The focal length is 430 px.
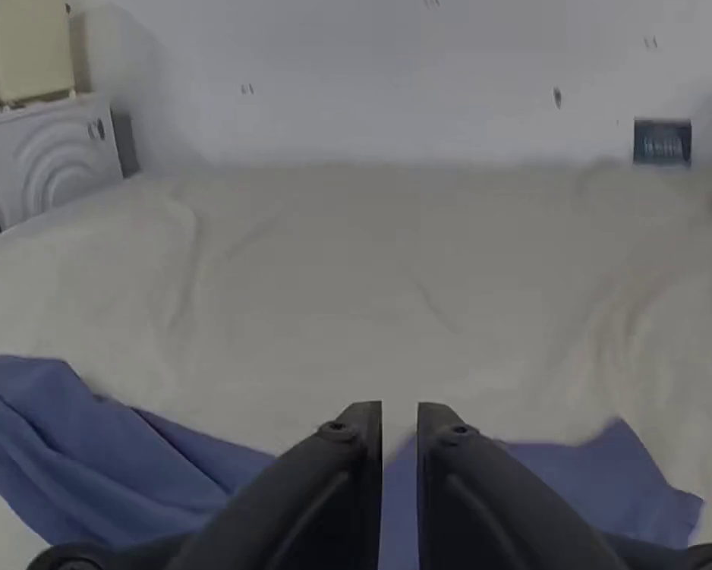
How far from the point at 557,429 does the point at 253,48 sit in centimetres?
138.9

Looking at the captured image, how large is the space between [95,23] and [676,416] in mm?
2197

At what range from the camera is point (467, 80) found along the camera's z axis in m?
1.074

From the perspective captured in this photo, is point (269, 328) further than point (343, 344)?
Yes

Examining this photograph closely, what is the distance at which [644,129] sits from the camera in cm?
95.0

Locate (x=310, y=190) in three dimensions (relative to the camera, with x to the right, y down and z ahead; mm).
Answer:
(-107, -215, 968)

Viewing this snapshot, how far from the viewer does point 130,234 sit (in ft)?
2.696

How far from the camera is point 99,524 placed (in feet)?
0.800

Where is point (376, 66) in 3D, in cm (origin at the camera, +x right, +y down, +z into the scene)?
(5.1, -63.3, 114.3)

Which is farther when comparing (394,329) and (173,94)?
(173,94)

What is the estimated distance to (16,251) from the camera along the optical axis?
2.646 feet

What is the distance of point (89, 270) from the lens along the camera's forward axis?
2.231 ft

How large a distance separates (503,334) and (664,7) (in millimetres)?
1070

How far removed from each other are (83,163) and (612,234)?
1.633m

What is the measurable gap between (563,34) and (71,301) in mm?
1254

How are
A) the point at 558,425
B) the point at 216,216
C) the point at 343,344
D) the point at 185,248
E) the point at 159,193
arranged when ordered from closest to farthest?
the point at 558,425
the point at 343,344
the point at 185,248
the point at 216,216
the point at 159,193

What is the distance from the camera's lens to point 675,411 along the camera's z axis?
283mm

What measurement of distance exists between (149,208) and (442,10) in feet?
3.083

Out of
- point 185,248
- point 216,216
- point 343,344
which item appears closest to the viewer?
point 343,344

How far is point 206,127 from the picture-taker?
1.451 m

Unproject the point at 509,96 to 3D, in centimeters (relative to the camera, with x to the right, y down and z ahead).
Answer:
(42.1, -51.1, 105.3)

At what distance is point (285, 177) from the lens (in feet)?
3.683

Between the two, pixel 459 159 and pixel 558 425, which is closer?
pixel 558 425
